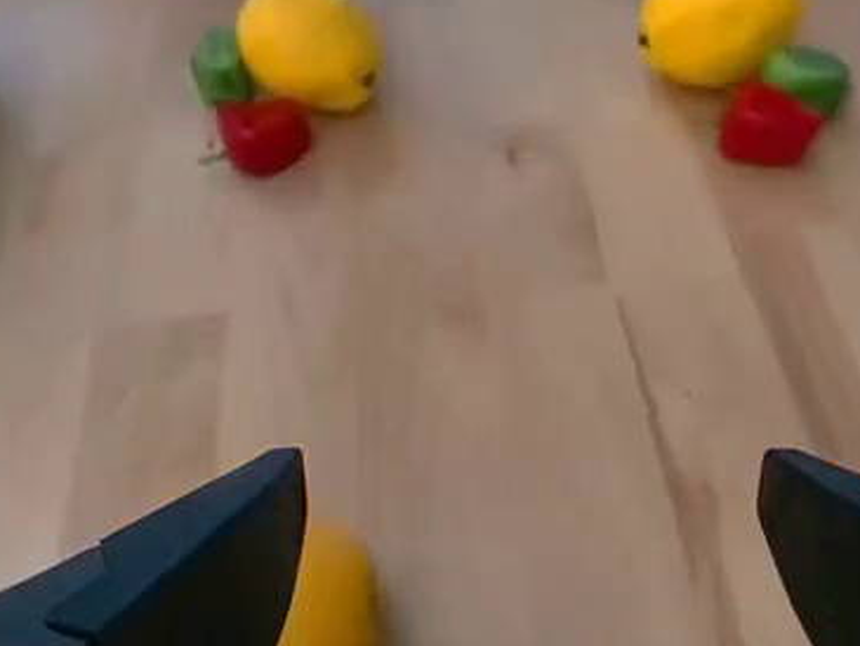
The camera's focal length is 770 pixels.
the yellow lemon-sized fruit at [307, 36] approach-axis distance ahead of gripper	238 mm.
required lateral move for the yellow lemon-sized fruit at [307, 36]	Left.
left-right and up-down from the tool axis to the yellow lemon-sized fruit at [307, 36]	76 mm to the left, 75 mm up.
